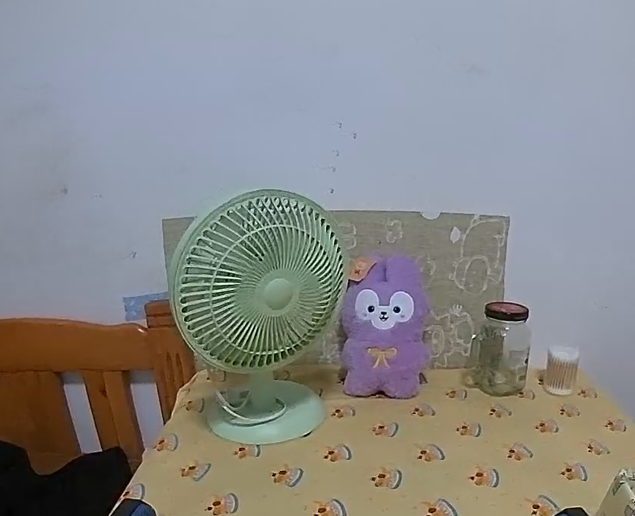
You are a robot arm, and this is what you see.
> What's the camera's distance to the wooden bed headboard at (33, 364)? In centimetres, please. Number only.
81.3
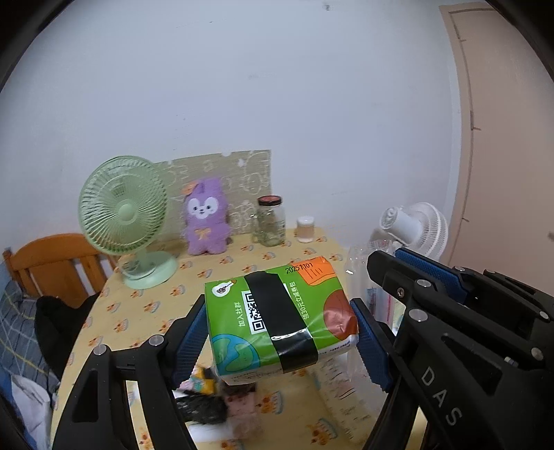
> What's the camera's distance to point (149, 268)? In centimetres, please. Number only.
49.0
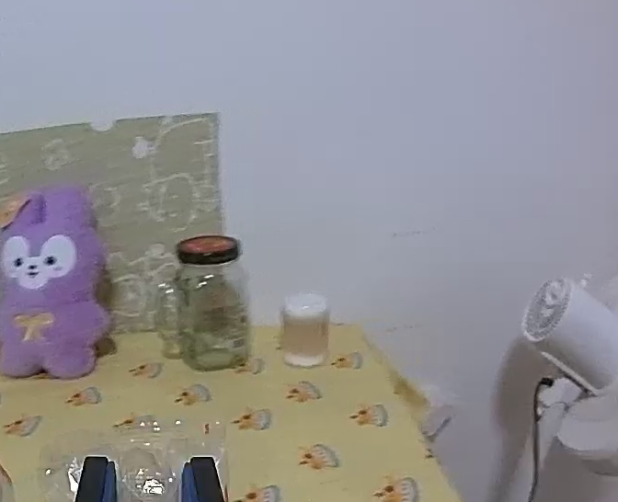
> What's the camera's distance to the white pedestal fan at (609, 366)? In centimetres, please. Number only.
66.1
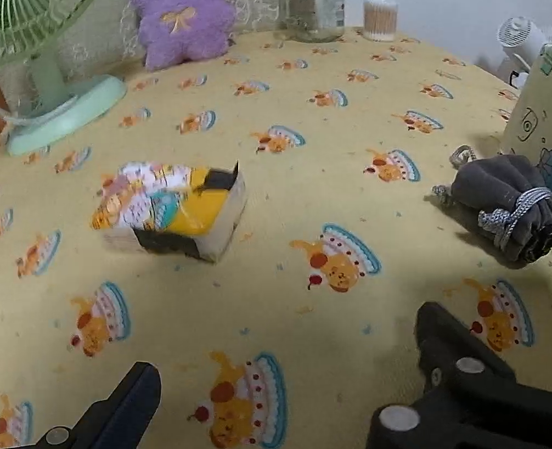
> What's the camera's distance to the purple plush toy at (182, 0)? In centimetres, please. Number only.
37.2
